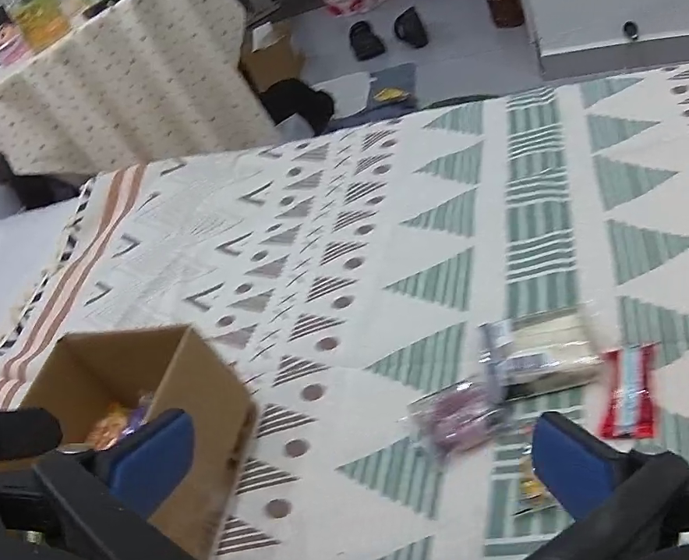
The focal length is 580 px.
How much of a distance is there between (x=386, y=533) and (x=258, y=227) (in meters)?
0.404

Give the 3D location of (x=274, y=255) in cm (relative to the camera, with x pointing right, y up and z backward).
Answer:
(-7.1, 2.5, -58.8)

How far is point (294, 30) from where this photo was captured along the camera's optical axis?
2567 millimetres

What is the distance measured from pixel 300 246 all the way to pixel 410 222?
116mm

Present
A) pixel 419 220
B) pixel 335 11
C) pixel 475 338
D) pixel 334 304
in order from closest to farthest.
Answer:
1. pixel 475 338
2. pixel 334 304
3. pixel 419 220
4. pixel 335 11

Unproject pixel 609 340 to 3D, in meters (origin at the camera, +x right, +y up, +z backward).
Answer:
(0.171, -0.039, -0.348)

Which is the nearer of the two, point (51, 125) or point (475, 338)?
point (475, 338)

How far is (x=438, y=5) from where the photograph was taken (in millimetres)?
2166

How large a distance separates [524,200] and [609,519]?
1.454ft

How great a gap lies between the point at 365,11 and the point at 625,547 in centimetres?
263.4

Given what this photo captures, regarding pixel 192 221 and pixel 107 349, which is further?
pixel 192 221

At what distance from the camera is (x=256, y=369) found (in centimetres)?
46.2

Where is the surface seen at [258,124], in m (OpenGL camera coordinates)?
(-0.161, 0.289, -1.050)

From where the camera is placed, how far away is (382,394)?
1.297ft

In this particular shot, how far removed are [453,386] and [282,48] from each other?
1.948 m

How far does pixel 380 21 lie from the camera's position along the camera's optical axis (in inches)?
88.07

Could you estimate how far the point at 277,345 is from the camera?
1.546ft

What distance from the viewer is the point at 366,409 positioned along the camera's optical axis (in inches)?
15.39

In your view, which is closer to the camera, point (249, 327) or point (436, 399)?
point (436, 399)

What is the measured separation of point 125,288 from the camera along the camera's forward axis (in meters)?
0.660

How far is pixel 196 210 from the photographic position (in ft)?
2.357

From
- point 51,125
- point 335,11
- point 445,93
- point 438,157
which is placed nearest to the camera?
point 438,157

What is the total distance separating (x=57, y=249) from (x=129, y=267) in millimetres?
190
